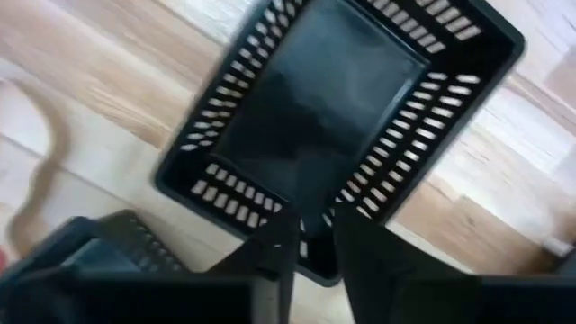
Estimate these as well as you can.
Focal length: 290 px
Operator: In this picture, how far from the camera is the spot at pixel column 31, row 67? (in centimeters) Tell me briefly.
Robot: The spot at pixel column 31, row 67 sits 17.6 centimeters from the camera.
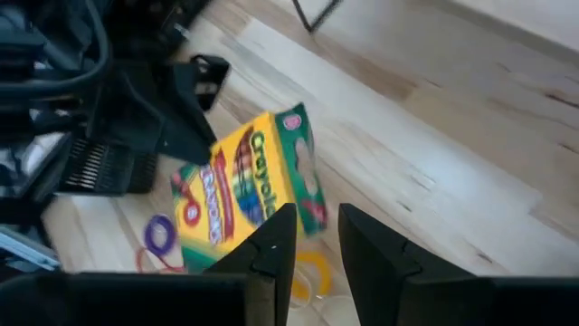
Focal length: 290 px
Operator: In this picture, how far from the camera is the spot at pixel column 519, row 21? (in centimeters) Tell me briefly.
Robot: The spot at pixel column 519, row 21 sits 15.4 centimeters from the camera.
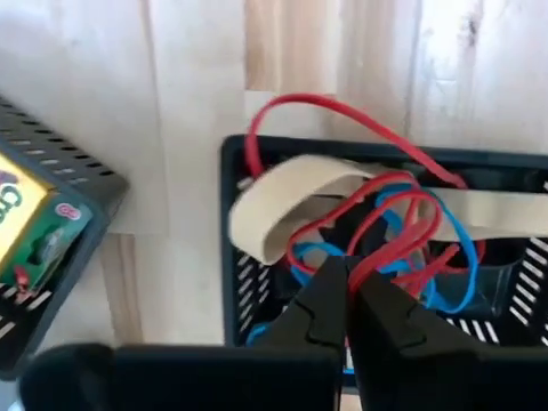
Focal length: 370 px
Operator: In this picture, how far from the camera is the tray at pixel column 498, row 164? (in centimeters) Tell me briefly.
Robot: The tray at pixel column 498, row 164 sits 12.1 centimeters from the camera.
